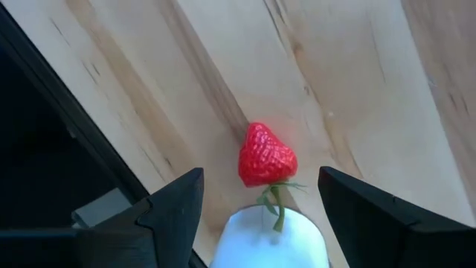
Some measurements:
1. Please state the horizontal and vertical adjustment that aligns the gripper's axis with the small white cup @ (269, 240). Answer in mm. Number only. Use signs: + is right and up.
(4, -44)
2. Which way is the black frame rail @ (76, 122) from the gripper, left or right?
left
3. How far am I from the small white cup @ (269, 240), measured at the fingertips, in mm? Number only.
45
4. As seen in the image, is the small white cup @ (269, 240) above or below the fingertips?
below
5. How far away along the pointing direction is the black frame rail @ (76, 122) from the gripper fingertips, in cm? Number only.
6.2
